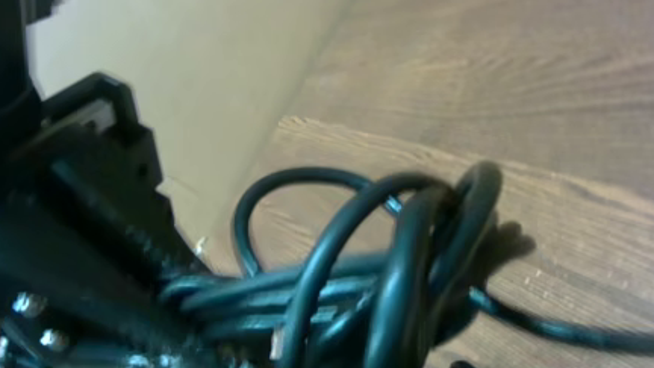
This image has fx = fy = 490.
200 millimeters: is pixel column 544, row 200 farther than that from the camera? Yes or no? Yes.
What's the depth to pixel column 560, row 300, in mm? 363
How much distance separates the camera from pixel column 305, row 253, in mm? 670
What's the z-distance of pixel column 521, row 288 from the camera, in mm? 393
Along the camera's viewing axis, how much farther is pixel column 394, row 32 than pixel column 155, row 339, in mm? 687
